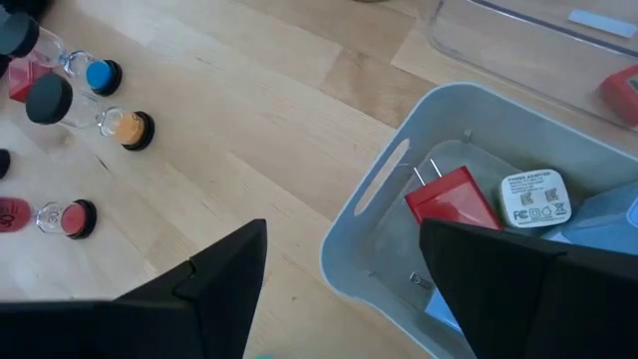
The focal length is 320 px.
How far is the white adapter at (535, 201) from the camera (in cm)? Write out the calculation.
True size ≈ 3.3 cm
Opposite edges: (531, 170), (539, 227)
Size in the image = √((539 − 531)² + (227 − 170)²) = 58 px
Distance from the camera = focal length × true size ÷ size in the image = 320 × 3.3 ÷ 58 = 18.2 cm
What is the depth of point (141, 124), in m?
0.352
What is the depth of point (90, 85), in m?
0.392
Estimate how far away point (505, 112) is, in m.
0.175
